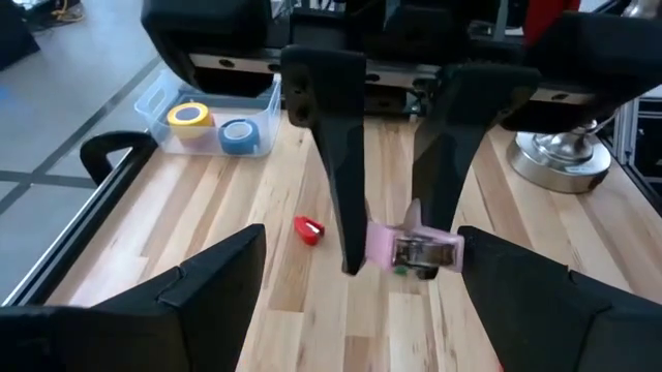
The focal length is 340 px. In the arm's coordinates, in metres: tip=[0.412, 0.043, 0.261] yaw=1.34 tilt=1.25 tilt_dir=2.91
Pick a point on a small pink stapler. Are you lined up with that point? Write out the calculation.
Small pink stapler: at (415, 249)
Where the gripper would land if lowered straight down: (364, 247)
Error right in the image ~ 0.014 m
Error up in the image ~ -0.010 m
Image right, in the arm's axes = (cos(yaw), sin(yaw)) = (cos(1.34), sin(1.34)) = (0.229, 0.973)
Image up, in the arm's axes = (-sin(yaw), cos(yaw)) = (-0.973, 0.229)
Move = error right * image right + error up * image up = 0.014 * (0.229, 0.973) + (-0.010) * (-0.973, 0.229) = (0.013, 0.011) m
Target = tip + move = (0.412, 0.043) + (0.013, 0.011) = (0.425, 0.054) m
Distance to move = sqrt(0.013**2 + 0.011**2) = 0.017 m
Lined up (within 0.02 m)? 0.017 < 0.02, so yes
